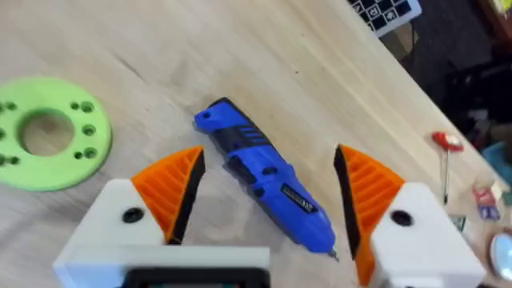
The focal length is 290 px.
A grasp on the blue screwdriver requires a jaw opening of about 0.053 meters.
